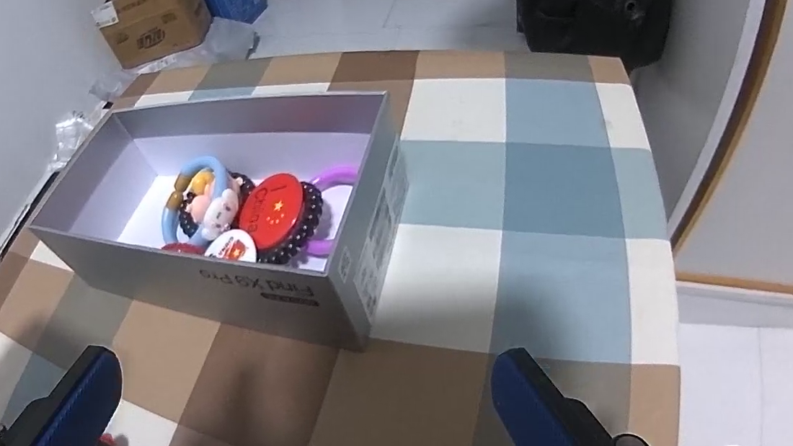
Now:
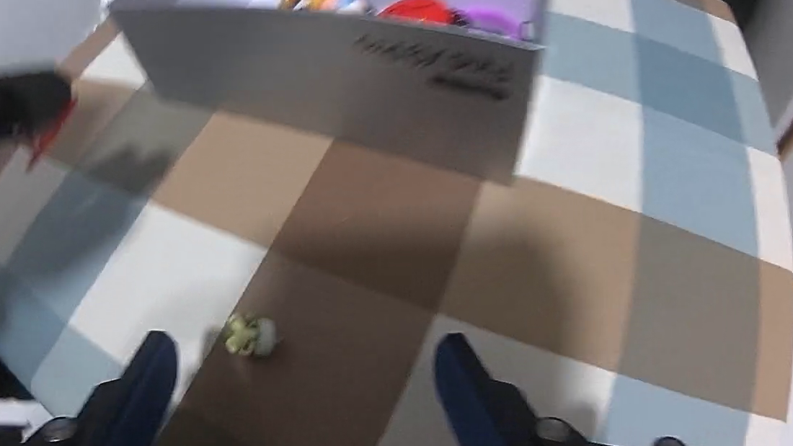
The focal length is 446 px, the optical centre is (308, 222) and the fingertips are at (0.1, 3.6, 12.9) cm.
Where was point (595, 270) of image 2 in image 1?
[438, 418]
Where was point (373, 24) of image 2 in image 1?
[204, 262]
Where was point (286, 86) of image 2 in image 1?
[171, 291]
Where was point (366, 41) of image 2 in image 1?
[204, 272]
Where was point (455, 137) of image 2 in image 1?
[303, 325]
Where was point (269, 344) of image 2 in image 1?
out of view
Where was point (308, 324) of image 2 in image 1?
out of view
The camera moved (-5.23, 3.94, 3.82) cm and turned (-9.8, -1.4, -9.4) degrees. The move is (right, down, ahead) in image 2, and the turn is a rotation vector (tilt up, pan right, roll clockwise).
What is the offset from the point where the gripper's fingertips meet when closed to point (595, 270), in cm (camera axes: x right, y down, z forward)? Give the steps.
In image 1: (438, 418)
Lens distortion: too large to triangulate
Depth ~ 12.6 cm
Right of the camera ~ 9.6 cm
Down from the camera ~ 1.6 cm
Offset = (right, down, depth) - fingertips = (9.6, 1.6, 12.6) - (0.1, 3.6, 12.9) = (9.5, -2.0, -0.3) cm
Would the fingertips close on that exact spot? no
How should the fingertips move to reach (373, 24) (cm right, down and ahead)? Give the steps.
In image 1: (204, 262)
Lens distortion: noticeable, but triangulation still works here
Corrected for the turn = (204, 262) rotated by (9.8, 1.4, 9.4) degrees = (216, 169)
Shift in x = 216 - 373 = -157 px
Pixels from centre = 216 - 308 = -92 px
Depth = (focal length * move right - pixels from centre * move ahead) / shift = (446 * (-5.23) - (-92) * 3.82) / (-157) = (-2332.58 - (-351.44)) / (-157) = -1981.14 / (-157) = 12.6 cm
Right of the camera ~ 2.0 cm
Down from the camera ~ -6.1 cm
Offset = (right, down, depth) - fingertips = (2.0, -6.1, 12.6) - (0.1, 3.6, 12.9) = (1.9, -9.7, -0.3) cm
Would the fingertips close on that exact spot? no
